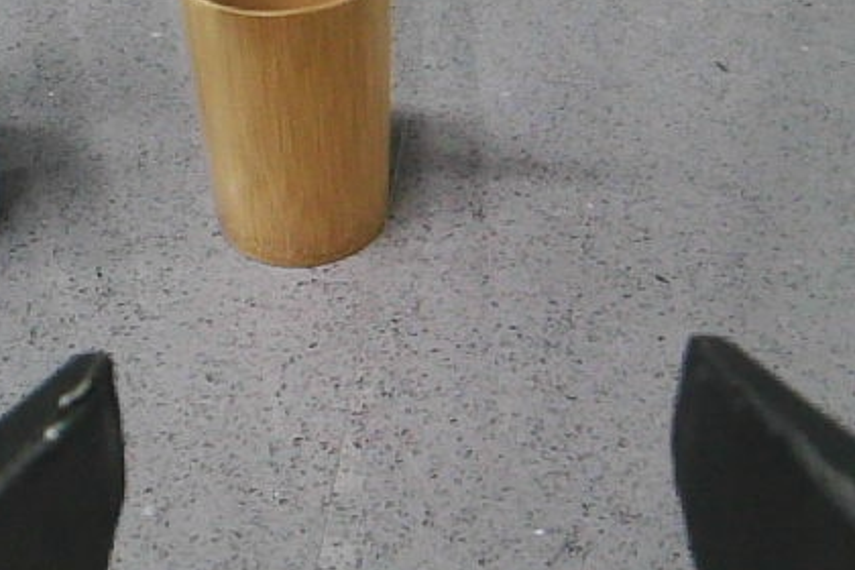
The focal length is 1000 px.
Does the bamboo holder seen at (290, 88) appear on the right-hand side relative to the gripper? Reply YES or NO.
NO
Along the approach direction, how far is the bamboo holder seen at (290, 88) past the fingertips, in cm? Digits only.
25.5
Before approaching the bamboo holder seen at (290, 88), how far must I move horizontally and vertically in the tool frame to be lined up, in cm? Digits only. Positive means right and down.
-4.3, 3.9
